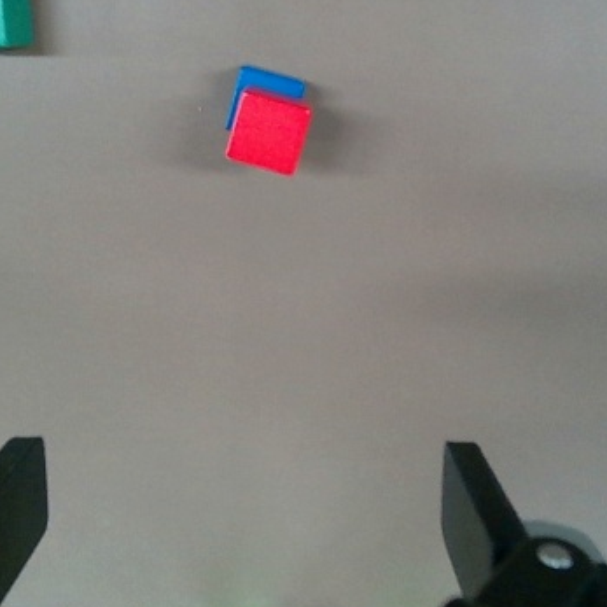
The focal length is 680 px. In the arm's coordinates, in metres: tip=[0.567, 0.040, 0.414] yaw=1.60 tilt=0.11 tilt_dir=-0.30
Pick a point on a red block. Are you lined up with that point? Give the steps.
Red block: at (270, 123)
Going straight down, the gripper lands at: (296, 174)
Offset right in the picture ≈ -0.016 m
Offset up in the picture ≈ 0.051 m
Picture right, in the arm's axes = (cos(yaw), sin(yaw)) = (cos(1.60), sin(1.60)) = (-0.029, 1.000)
Picture up, in the arm's axes = (-sin(yaw), cos(yaw)) = (-1.000, -0.029)
Move = offset right * picture right + offset up * picture up = -0.016 * (-0.029, 1.000) + 0.051 * (-1.000, -0.029) = (-0.051, -0.017) m
Goal = tip + move = (0.567, 0.040) + (-0.051, -0.017) = (0.516, 0.023) m
Length of the move = sqrt((-0.051)^2 + (-0.017)^2) = 0.054 m
Lined up (within 0.02 m)? 0.054 >= 0.02, so no
